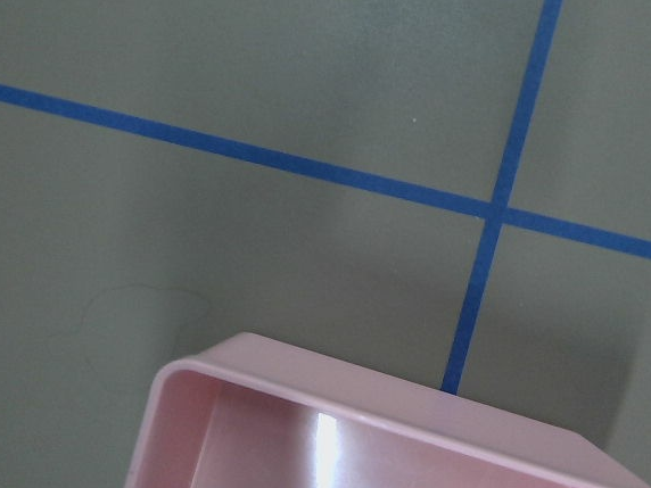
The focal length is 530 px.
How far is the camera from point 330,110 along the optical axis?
1.017ft

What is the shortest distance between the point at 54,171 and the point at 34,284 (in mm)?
71

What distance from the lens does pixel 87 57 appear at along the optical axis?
31.8cm

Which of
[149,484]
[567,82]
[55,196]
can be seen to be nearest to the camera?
[149,484]

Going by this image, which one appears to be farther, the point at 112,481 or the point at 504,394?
the point at 112,481

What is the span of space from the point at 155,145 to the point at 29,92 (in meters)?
0.08

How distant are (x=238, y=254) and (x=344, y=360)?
9.0 centimetres

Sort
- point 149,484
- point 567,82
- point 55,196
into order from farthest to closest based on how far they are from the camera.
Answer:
point 55,196
point 567,82
point 149,484

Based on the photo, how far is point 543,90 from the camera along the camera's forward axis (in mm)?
301

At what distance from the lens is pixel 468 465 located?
1.022 ft

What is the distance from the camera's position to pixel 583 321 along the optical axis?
1.006 ft

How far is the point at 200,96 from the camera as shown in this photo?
12.39 inches

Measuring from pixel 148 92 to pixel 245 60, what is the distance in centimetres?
6.1

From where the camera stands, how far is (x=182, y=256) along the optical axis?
0.32m

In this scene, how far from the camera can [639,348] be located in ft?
1.00

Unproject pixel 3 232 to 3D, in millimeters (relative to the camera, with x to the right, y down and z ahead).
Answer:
(-198, -7, 328)

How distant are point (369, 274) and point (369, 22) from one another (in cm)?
14.7

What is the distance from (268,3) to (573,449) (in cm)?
29.6

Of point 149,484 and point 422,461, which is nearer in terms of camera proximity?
point 149,484

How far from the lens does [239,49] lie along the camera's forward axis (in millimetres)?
312

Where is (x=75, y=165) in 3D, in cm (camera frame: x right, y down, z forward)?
(-15.1, -4.8, 32.2)

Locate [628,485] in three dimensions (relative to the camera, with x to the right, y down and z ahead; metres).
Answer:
(0.133, 0.106, 0.225)

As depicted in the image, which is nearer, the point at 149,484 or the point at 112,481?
the point at 149,484
